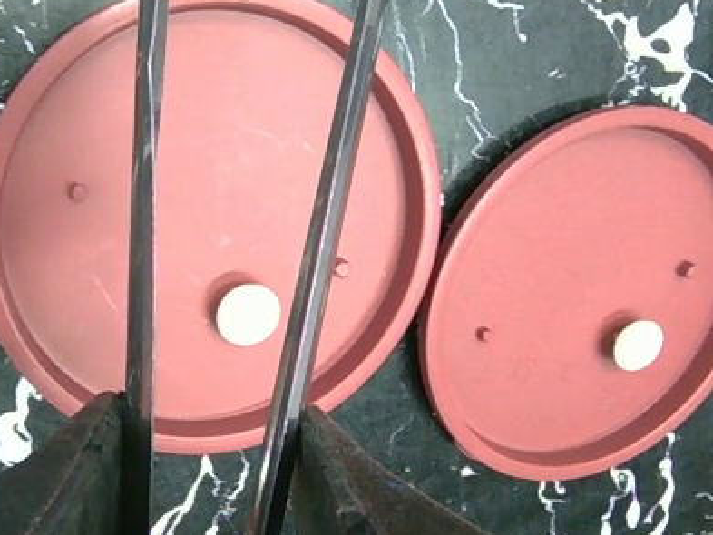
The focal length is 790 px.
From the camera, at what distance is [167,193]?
0.766 ft

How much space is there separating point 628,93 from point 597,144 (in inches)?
0.84

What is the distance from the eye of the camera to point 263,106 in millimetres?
238

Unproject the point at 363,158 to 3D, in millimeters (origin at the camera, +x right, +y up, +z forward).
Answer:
(1, 34, 256)

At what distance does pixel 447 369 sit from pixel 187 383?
0.100 m

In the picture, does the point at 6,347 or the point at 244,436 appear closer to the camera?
the point at 6,347

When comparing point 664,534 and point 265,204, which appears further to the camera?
point 664,534

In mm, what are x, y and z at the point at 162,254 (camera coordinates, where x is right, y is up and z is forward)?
(-60, 4, 238)

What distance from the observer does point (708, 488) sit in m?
0.392

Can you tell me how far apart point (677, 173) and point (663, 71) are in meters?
0.038

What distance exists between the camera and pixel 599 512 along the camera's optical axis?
36.6 centimetres

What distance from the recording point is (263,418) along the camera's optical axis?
26.2cm

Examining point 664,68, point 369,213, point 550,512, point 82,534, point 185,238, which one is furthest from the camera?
point 550,512

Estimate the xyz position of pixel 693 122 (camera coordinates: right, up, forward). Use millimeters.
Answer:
(114, 49, 298)

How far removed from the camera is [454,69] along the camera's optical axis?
0.266m

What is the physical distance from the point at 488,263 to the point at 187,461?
0.128m

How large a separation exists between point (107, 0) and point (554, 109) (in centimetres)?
15.5

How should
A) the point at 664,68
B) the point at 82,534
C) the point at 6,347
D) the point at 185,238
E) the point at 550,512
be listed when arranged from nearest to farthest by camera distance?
1. the point at 82,534
2. the point at 6,347
3. the point at 185,238
4. the point at 664,68
5. the point at 550,512

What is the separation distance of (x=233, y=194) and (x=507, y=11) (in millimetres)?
106

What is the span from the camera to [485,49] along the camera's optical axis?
26.8cm

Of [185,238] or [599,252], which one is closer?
[185,238]

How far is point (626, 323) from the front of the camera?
0.328 m

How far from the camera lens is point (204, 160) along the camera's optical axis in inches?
9.27
